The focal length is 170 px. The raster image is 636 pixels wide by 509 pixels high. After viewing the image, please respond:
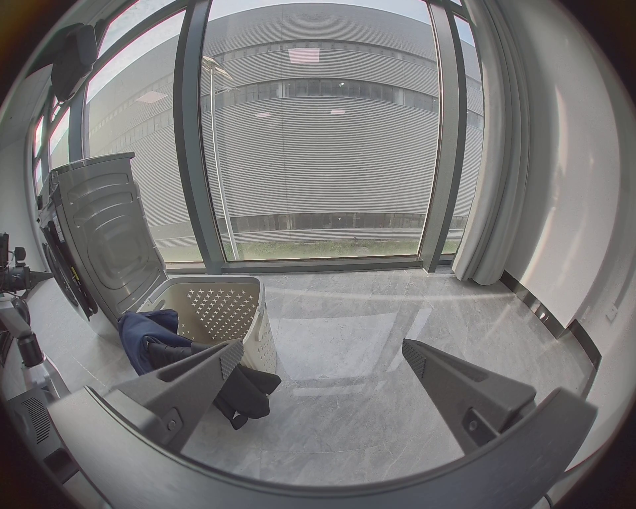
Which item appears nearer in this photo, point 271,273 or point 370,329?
point 370,329

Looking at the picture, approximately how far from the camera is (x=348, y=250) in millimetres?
1186

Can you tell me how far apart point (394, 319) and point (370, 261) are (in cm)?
47.6

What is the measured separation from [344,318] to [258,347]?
0.496 m

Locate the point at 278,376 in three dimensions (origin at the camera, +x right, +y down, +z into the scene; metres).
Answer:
(-0.107, 0.327, 0.395)

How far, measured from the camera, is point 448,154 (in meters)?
0.778

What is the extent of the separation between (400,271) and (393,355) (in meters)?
0.654

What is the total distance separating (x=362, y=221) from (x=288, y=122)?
2.410 ft

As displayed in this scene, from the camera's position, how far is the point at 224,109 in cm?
71.2

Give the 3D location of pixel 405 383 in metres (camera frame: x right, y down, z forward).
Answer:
(0.318, 0.472, 0.494)

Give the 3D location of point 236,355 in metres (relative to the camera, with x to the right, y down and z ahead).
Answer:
(-0.054, 0.067, 0.097)

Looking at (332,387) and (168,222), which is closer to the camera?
(332,387)

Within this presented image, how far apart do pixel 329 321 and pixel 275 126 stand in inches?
41.46

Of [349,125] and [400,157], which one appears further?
[400,157]

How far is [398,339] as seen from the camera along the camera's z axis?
670 millimetres

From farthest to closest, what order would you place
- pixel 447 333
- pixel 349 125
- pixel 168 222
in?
pixel 168 222 > pixel 349 125 > pixel 447 333

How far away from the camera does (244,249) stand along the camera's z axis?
114.4 cm

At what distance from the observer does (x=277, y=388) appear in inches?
19.72

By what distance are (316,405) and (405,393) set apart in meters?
0.312

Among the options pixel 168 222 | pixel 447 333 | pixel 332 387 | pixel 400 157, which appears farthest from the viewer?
pixel 168 222

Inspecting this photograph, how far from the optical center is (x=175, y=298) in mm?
490

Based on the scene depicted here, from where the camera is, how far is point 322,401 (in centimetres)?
46.7

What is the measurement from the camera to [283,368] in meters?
0.571
